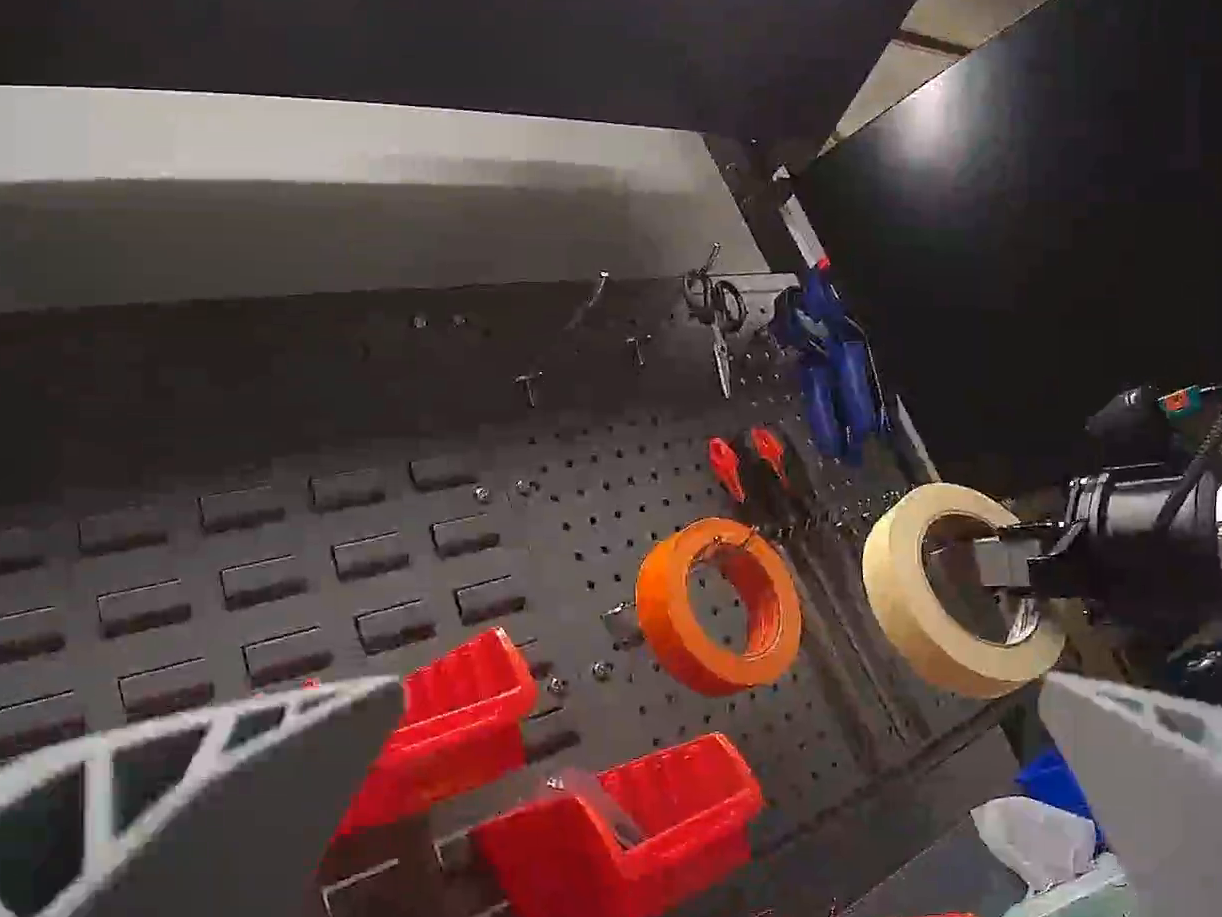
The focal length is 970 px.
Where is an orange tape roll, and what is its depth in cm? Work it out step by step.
Location: (660, 598)
Edges: (696, 520), (739, 692)
Span in the image = sqrt((739 - 696)**2 + (692 - 520)**2) = 177 px
Real span ~ 11.8 cm
Depth = focal length * real span / span in the image = 970 * 11.8 / 177 = 64.7 cm
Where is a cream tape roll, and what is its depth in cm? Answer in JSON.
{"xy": [887, 585], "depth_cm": 48.5}
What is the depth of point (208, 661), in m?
0.56
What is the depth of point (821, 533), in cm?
89.5
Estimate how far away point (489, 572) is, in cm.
69.7
